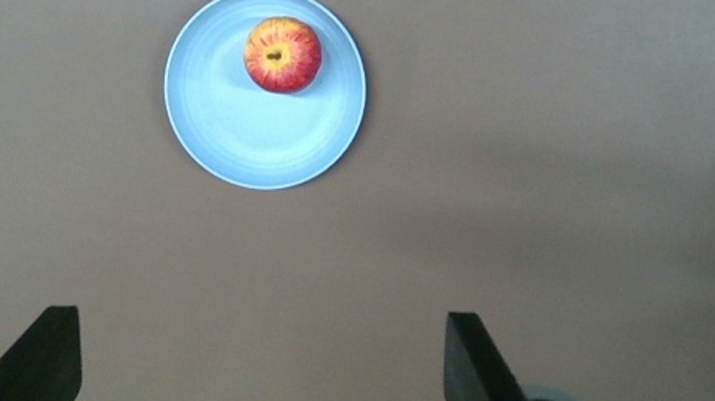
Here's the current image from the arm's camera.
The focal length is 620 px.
> Along the viewing direction, how far away is the apple at (282, 50)? Answer in a sentence.
The apple at (282, 50) sits about 56.5 cm away.
> The apple at (282, 50): how far above or below the gripper axis, as the wrist camera sees it? Tell me briefly.
A correction of 8.5 cm up.
